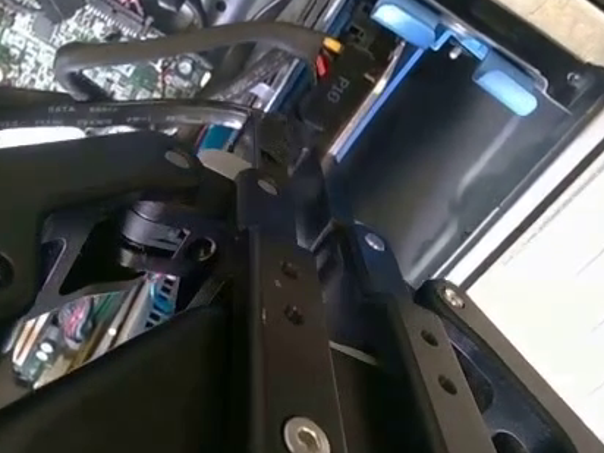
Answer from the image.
Operator: what depth is pixel <601, 373> at
Report lengths in centimeters. Reply in plain English.
Robot: That's 40.5 cm.
Operator: What's the z-distance of pixel <43, 10> from the camera, in centimeters? Reply in plain English.
Robot: Somewhere near 27.6 cm.
Operator: How far is pixel <43, 10> to pixel <502, 79>, in centimeters? Reply in plain English.
Robot: 23.3 cm or so.
Operator: Compared with pixel <119, 242>, is pixel <175, 367> closer to the camera?
Robot: yep
Operator: Range to pixel <101, 420>, in centimeters? Reply in plain English.
Robot: Maybe 6.4 cm.
Operator: Depth of pixel <502, 79> from the viewer, in centimeters? Reply in plain English.
Robot: 14.5 cm from the camera.
Operator: what depth is pixel <50, 172> at
Report lengths in centimeters. Reply in plain English.
Robot: 8.6 cm.
